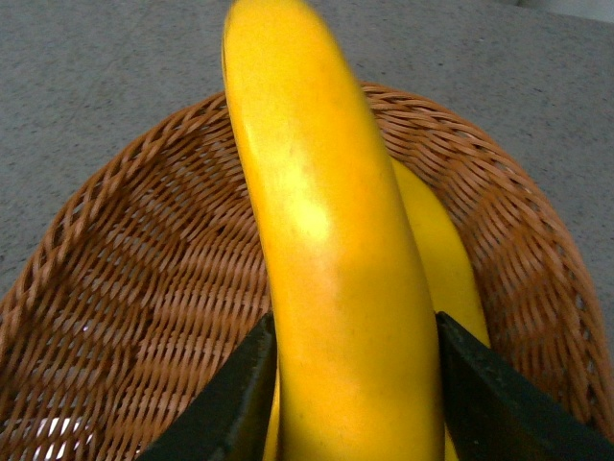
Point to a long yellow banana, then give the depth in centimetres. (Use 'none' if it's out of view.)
(326, 249), 7.7 centimetres
